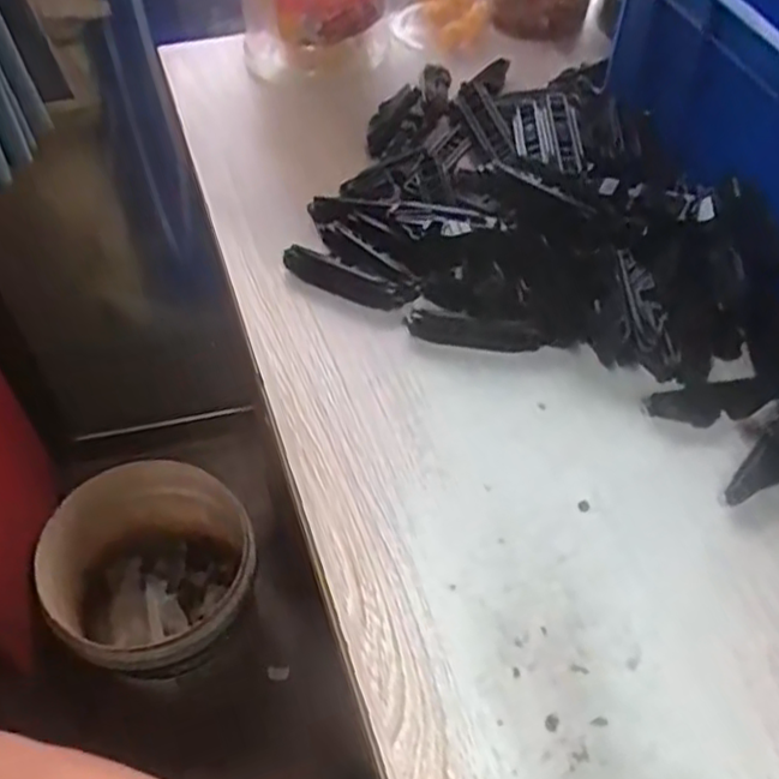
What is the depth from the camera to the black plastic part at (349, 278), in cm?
47.8
